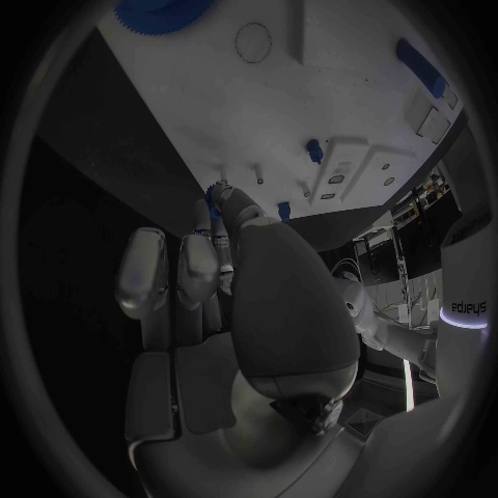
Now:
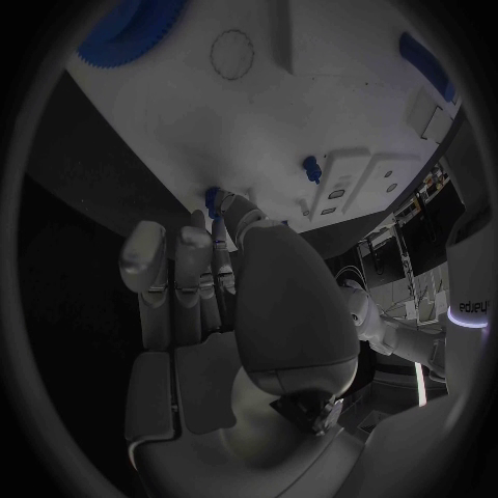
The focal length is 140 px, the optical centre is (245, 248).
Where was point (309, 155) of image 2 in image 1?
[313, 138]
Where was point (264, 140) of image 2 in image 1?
[273, 120]
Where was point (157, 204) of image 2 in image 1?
[167, 173]
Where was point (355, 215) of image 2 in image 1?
[353, 205]
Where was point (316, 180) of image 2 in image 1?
[318, 161]
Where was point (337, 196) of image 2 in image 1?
[337, 182]
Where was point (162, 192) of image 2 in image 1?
[174, 160]
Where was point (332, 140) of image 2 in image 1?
[334, 127]
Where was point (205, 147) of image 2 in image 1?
[221, 120]
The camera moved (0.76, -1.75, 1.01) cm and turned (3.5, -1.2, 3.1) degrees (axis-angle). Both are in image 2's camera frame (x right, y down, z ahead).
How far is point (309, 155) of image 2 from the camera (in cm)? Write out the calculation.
Match in image 1: (313, 138)
Lens distortion: too large to triangulate
Depth by eye: about 11.1 cm
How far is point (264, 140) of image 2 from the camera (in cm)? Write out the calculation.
Match in image 1: (273, 120)
Lens distortion: too large to triangulate
Depth by eye: about 9.6 cm
